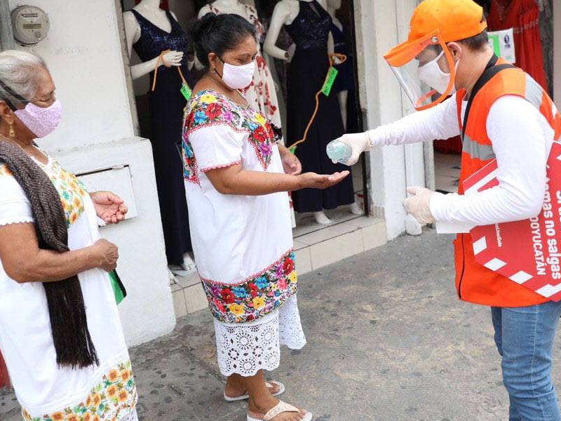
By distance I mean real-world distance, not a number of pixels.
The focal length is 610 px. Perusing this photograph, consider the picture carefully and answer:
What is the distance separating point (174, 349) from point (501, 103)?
2104 mm

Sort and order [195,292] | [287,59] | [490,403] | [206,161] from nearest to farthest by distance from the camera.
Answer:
[206,161], [490,403], [195,292], [287,59]

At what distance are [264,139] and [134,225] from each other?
1072 millimetres

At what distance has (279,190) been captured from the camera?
81.0 inches

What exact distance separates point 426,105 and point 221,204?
77 centimetres

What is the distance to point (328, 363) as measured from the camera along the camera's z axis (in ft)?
9.40

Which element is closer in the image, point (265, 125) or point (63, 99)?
point (265, 125)

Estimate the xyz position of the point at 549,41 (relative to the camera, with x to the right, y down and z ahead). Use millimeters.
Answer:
(2520, -1595, 5789)

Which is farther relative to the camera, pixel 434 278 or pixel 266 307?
pixel 434 278

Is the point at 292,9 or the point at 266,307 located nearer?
the point at 266,307

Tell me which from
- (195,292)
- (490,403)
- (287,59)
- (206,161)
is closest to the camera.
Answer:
(206,161)

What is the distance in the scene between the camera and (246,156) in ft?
6.95

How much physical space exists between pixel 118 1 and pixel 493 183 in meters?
2.14

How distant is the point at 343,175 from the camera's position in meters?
2.03

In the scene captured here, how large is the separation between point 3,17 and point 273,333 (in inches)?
66.2

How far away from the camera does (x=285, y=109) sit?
16.3 ft

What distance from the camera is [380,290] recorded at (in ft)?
11.8

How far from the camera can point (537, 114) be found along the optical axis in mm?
1545

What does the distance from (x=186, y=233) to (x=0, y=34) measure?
1.67 meters

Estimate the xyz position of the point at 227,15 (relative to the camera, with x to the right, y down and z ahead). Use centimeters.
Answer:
(-19, -69, 212)

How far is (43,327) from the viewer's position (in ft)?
5.23

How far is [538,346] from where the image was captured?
1.70m

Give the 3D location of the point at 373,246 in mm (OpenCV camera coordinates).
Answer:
(642, 248, 4272)
